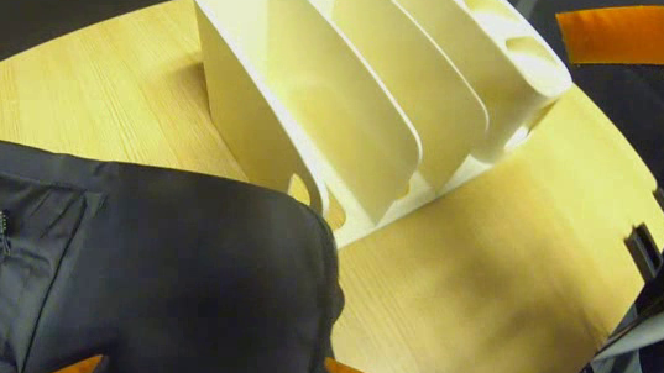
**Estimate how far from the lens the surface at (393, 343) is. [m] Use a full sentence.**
The surface at (393, 343) sits 0.332 m from the camera.

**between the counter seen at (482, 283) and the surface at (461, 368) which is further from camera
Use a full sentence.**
Between the counter seen at (482, 283) and the surface at (461, 368), the one lying at greater depth is the counter seen at (482, 283).

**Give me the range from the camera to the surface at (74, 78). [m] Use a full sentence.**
The surface at (74, 78) is at a depth of 0.416 m.

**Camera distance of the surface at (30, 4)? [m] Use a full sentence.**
The camera sees the surface at (30, 4) at a depth of 0.359 m.

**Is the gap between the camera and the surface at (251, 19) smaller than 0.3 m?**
nope

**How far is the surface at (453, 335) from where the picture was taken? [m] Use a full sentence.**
The camera sees the surface at (453, 335) at a depth of 0.349 m.

